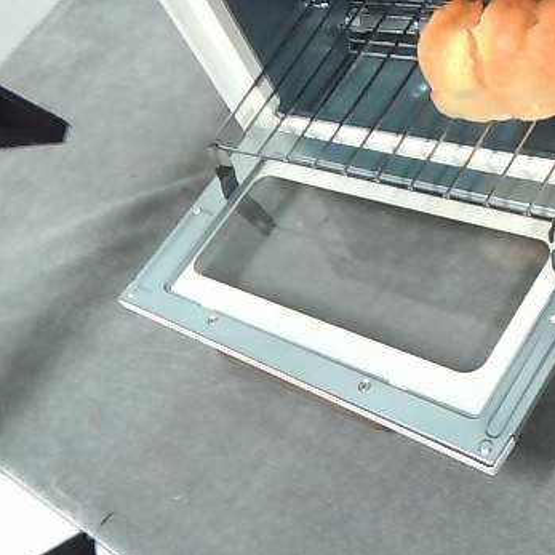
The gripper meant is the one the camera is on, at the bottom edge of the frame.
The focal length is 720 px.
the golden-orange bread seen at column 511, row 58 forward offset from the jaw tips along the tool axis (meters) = 0.27
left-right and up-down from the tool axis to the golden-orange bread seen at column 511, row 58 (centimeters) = right: 8, up: 9
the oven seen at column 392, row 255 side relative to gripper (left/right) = right
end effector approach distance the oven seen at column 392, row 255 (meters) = 0.36
